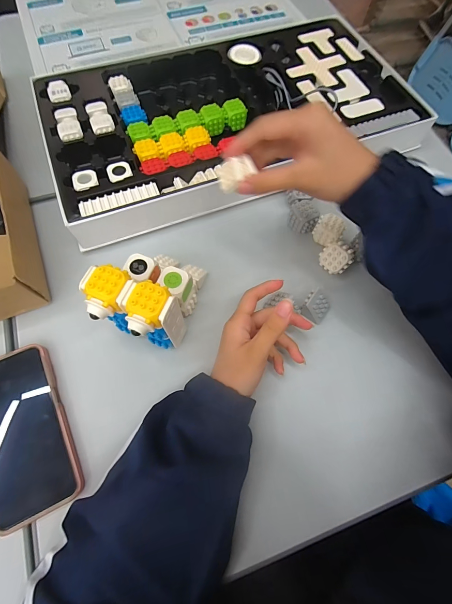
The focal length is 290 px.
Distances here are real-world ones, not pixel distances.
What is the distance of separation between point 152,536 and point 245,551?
9.4cm

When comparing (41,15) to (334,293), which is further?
(41,15)

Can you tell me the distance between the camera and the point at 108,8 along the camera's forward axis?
1.916 ft

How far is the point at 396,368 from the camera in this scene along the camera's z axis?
343 mm

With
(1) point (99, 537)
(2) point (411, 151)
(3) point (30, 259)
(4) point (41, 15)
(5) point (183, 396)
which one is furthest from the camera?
(4) point (41, 15)

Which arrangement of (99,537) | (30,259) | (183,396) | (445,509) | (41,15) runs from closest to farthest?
(99,537) < (183,396) < (30,259) < (445,509) < (41,15)

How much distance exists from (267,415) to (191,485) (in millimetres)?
119

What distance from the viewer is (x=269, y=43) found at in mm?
488

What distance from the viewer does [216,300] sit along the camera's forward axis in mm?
365

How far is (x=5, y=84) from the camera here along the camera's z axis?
19.41 inches

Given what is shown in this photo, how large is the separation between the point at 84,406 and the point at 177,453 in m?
0.142

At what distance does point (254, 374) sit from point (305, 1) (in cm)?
88.9

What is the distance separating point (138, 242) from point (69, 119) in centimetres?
19.8

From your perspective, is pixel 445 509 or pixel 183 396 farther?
pixel 445 509

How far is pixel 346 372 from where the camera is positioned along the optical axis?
0.347 meters

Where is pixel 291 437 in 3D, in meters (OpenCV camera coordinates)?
(0.073, 0.150, 0.319)

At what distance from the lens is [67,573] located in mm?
219

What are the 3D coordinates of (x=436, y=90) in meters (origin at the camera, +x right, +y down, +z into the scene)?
(0.986, -0.986, 1.347)

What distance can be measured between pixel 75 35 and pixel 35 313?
1.830ft

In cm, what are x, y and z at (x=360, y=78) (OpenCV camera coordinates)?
(21.7, -35.9, 46.3)

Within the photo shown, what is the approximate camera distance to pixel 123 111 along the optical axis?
16.80 inches

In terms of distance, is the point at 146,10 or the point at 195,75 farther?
the point at 146,10

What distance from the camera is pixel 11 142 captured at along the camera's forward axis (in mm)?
450
